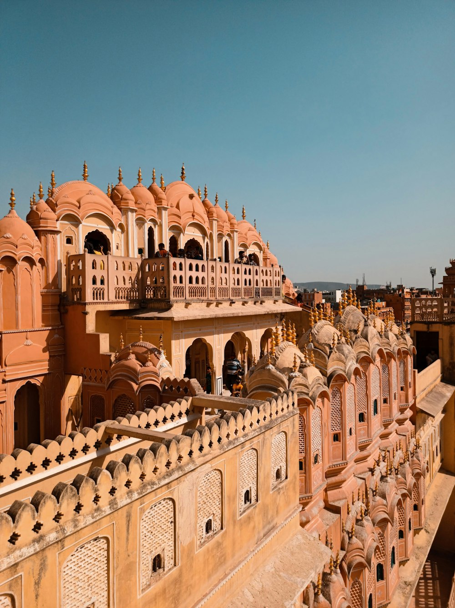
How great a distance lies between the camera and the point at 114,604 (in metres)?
5.45

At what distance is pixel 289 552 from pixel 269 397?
3024 millimetres

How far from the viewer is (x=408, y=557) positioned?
14023mm

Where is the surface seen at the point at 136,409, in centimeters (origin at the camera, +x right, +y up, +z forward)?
(-206, -240, 1040)

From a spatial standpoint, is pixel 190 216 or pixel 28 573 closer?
pixel 28 573

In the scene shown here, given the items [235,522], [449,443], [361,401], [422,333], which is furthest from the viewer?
[422,333]

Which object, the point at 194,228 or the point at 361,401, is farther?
the point at 194,228

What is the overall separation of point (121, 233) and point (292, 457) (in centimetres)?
1044

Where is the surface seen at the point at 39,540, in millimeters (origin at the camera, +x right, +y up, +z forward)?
(-1877, -2364, 4582)

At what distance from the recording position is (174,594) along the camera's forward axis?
6.33 metres

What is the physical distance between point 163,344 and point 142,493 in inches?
357

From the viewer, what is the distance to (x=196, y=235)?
20156 millimetres

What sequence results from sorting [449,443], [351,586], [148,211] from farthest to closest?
[449,443] → [148,211] → [351,586]

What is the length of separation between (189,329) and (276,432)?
696 cm

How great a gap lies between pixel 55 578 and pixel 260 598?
14.0 ft

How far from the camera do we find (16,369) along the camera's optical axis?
12.2 m

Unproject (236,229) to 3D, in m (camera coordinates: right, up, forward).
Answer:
(0.47, 3.73, 22.94)

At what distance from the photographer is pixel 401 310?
167ft

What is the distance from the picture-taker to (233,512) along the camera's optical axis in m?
7.63

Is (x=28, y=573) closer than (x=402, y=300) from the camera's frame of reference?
Yes

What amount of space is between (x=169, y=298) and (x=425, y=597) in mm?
13808

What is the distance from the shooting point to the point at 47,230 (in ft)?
44.3

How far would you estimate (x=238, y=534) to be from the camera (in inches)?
306
